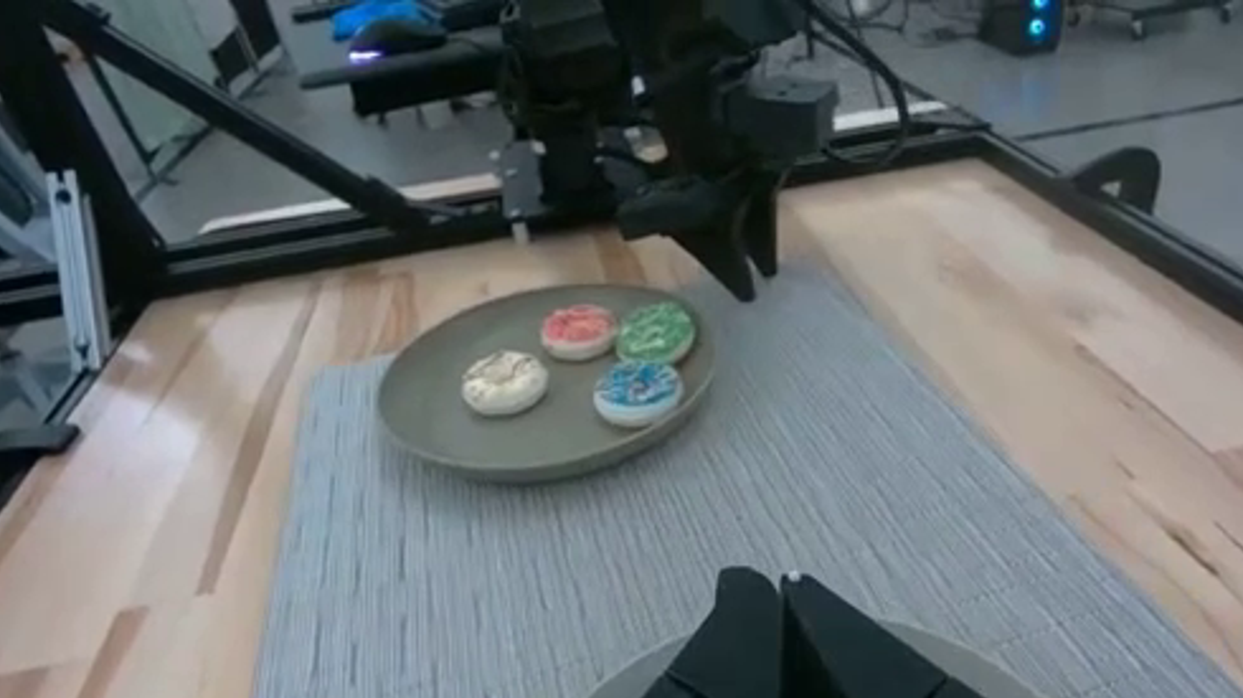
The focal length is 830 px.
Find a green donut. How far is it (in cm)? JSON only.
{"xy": [658, 328], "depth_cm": 52.4}
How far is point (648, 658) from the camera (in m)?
0.306
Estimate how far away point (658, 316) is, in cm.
53.4
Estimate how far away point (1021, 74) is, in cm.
398.8
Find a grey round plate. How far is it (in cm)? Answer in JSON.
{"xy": [546, 445], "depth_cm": 44.8}
